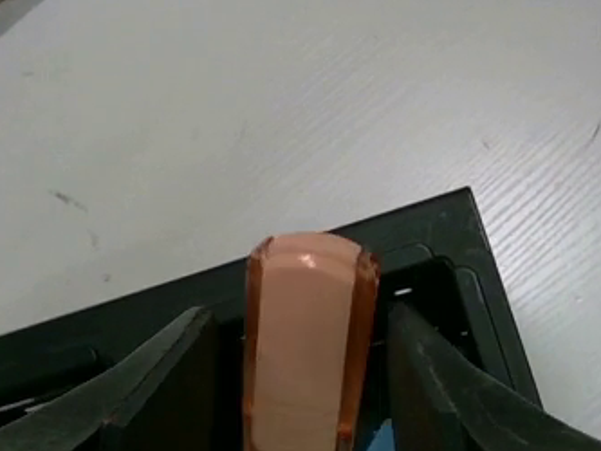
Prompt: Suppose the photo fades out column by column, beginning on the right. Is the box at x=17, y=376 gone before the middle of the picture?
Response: no

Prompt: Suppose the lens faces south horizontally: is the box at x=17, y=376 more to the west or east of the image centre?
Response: east

